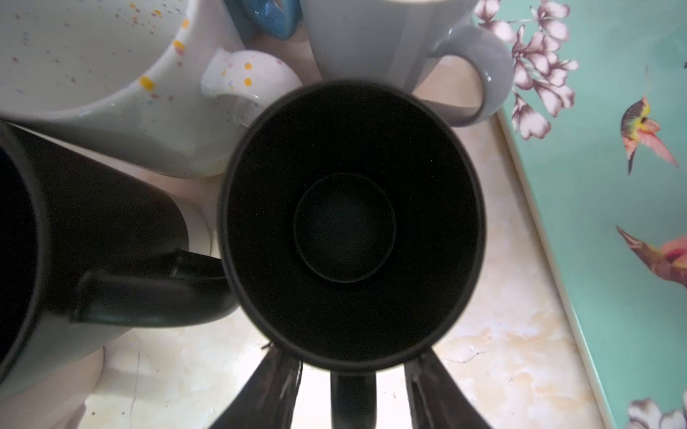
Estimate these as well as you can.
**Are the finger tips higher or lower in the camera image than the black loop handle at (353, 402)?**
higher

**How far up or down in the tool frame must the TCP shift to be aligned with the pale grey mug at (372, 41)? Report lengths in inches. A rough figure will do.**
up 4 inches

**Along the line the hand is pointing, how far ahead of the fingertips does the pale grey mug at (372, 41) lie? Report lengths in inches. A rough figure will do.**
2 inches

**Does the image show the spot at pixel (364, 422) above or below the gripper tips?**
below

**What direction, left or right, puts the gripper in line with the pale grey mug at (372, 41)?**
right

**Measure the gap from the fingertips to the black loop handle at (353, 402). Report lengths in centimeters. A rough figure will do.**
2 centimeters

